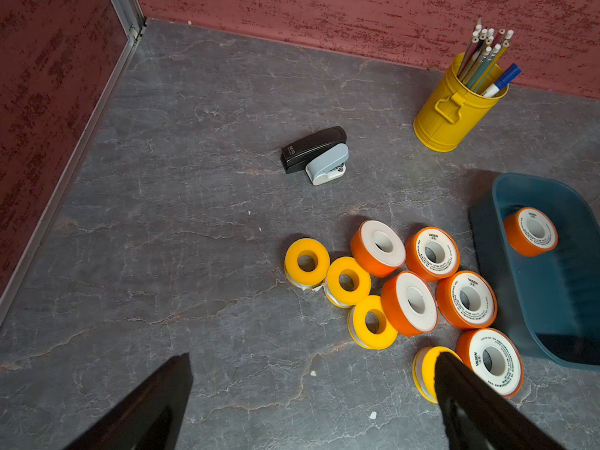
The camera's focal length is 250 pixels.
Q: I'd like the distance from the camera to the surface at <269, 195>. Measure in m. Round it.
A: The surface at <269, 195> sits 0.38 m from the camera.
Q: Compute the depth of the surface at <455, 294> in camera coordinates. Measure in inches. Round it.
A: The surface at <455, 294> appears at a camera distance of 13 in.
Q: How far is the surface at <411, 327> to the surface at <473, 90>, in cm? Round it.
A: The distance of the surface at <411, 327> from the surface at <473, 90> is about 33 cm.
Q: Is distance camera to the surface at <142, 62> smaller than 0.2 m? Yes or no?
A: No
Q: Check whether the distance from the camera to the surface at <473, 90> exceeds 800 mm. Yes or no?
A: No
